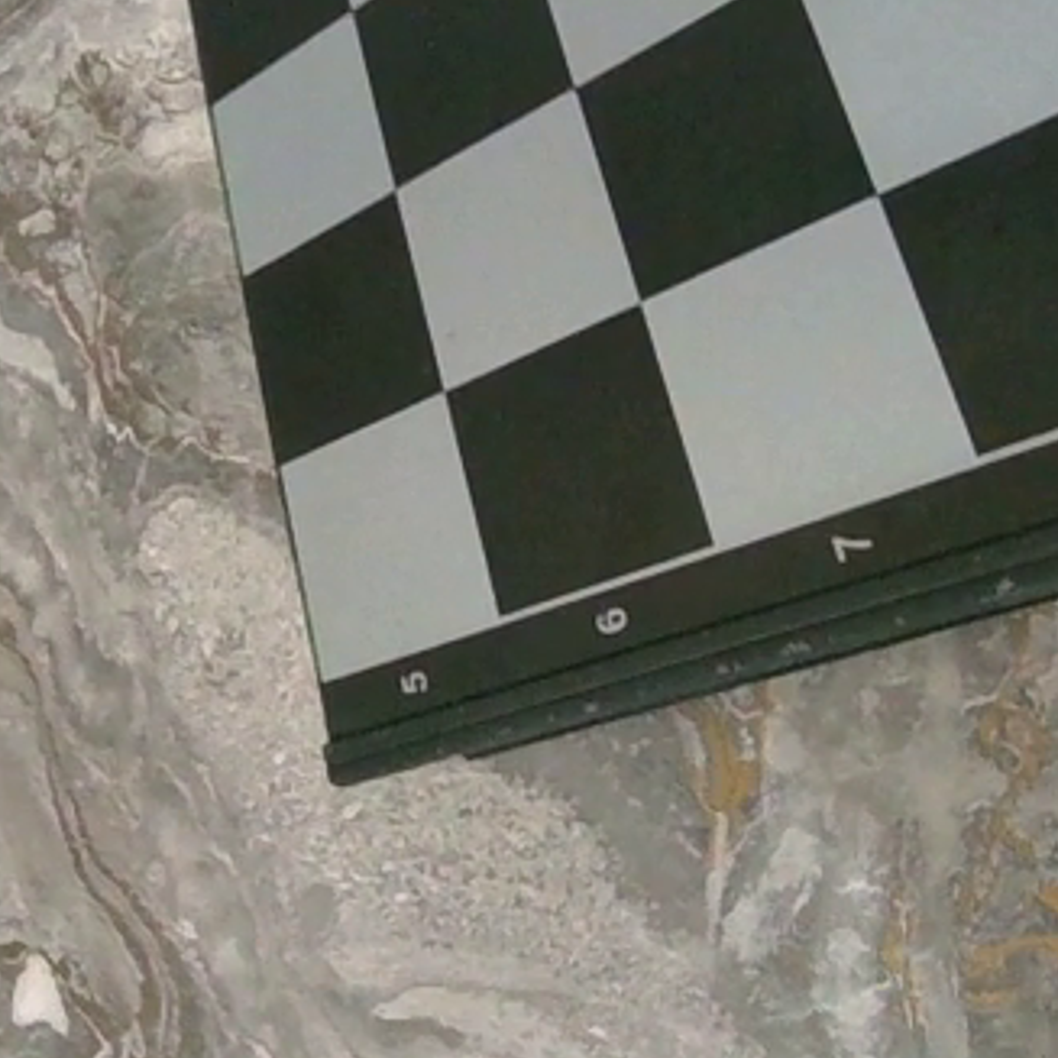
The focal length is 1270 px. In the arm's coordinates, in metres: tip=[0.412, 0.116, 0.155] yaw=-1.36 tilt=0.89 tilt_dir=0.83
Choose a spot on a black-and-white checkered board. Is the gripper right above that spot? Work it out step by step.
Black-and-white checkered board: at (726, 53)
Where the gripper would land: (971, 728)
Offset right in the image ≈ -0.014 m
Offset up in the image ≈ 0.102 m
Image right, in the arm's axes = (cos(yaw), sin(yaw)) = (cos(-1.36), sin(-1.36)) = (0.209, -0.978)
Image up, in the arm's axes = (-sin(yaw), cos(yaw)) = (0.978, 0.209)
Move = offset right × image right + offset up × image up = -0.014 × (0.209, -0.978) + 0.102 × (0.978, 0.209) = (0.097, 0.035) m
Target = tip + move = (0.412, 0.116) + (0.097, 0.035) = (0.509, 0.151) m
Distance to move = √(0.097² + 0.035²) = 0.103 m
Lined up (within 0.02 m)? 0.103 ≥ 0.02, so no
